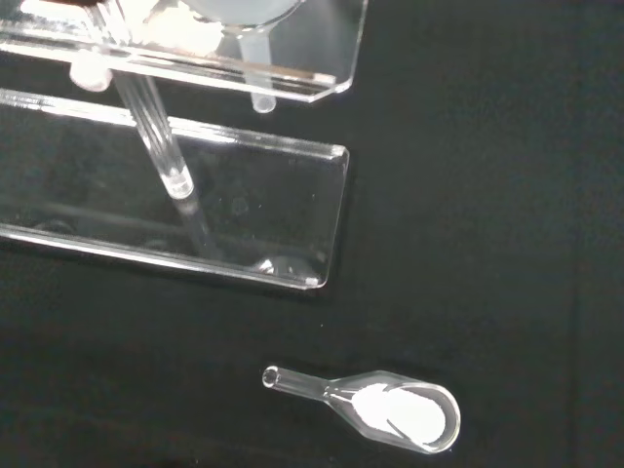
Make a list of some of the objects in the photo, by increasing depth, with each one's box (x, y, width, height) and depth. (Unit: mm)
- clear glass tube: [86, 0, 108, 200], 270 mm
- white powder: [351, 383, 95, 61], 316 mm
- glass weighing funnel: [262, 366, 199, 88], 317 mm
- glass weighing funnel: [0, 0, 366, 289], 369 mm

